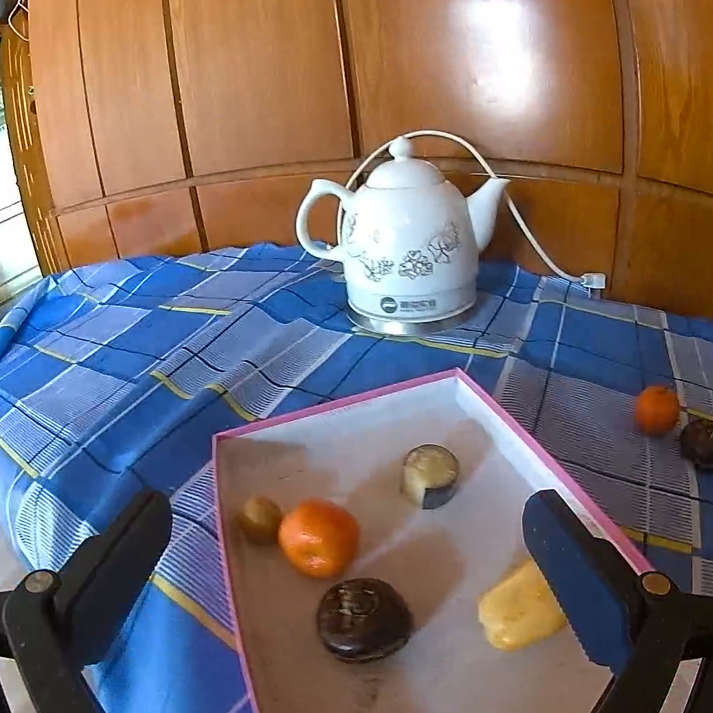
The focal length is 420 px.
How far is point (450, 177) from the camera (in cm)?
53.1
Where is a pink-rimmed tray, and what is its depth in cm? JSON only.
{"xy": [336, 406], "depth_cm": 30.0}
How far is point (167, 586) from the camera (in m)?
0.199
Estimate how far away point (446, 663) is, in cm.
15.9
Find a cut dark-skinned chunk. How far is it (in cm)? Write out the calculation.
Pixel: (431, 475)
Endpoints: (431, 444), (431, 509)
Span in pixels = 509 - 444 = 65 px
True span ≈ 3.9 cm
Depth = focal length * true span / span in pixels = 420 * 3.9 / 65 = 25.2 cm
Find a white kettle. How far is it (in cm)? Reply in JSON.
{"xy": [401, 242], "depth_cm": 39.3}
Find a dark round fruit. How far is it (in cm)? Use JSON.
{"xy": [363, 619], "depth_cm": 16.4}
